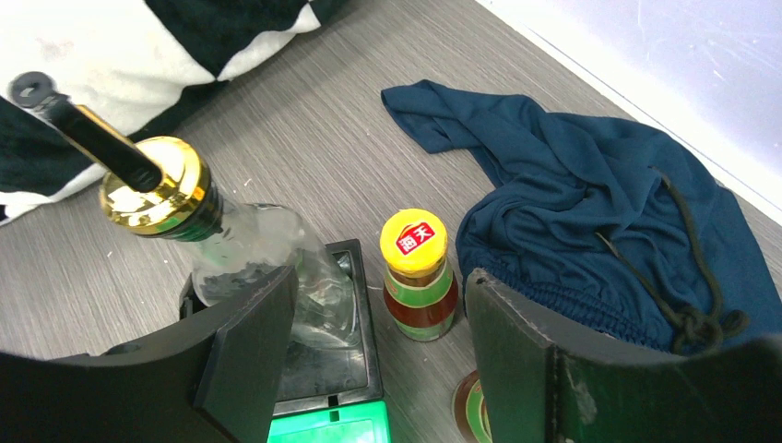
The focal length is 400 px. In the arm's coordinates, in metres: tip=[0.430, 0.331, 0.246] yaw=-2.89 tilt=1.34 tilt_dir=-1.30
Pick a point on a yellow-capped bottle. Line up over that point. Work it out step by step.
Yellow-capped bottle: at (421, 286)
Spot straight below the gripper: (405, 360)
Offset right in the image: about 0.017 m
Offset up in the image: about 0.016 m
Image right, in the arm's axes = (cos(yaw), sin(yaw)) = (cos(-2.89), sin(-2.89)) = (-0.969, -0.249)
Image up, in the arm's axes = (-sin(yaw), cos(yaw)) = (0.249, -0.969)
Move = offset right * image right + offset up * image up = 0.017 * (-0.969, -0.249) + 0.016 * (0.249, -0.969) = (-0.012, -0.020) m
Goal = tip + move = (0.430, 0.331) + (-0.012, -0.020) = (0.418, 0.311) m
Distance to move = sqrt((-0.012)^2 + (-0.020)^2) = 0.023 m
Lined up already (within 0.02 m)? 0.023 >= 0.02, so no
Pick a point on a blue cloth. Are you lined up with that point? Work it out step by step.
Blue cloth: at (565, 161)
Spot straight below the gripper: (405, 360)
Offset right in the image: about 0.153 m
Offset up in the image: about 0.161 m
Image right, in the arm's axes = (cos(yaw), sin(yaw)) = (cos(-2.89), sin(-2.89)) = (-0.969, -0.249)
Image up, in the arm's axes = (-sin(yaw), cos(yaw)) = (0.249, -0.969)
Move = offset right * image right + offset up * image up = 0.153 * (-0.969, -0.249) + 0.161 * (0.249, -0.969) = (-0.108, -0.194) m
Goal = tip + move = (0.430, 0.331) + (-0.108, -0.194) = (0.322, 0.137) m
Distance to move = sqrt((-0.108)^2 + (-0.194)^2) = 0.222 m
Lined up (within 0.02 m)? 0.222 >= 0.02, so no
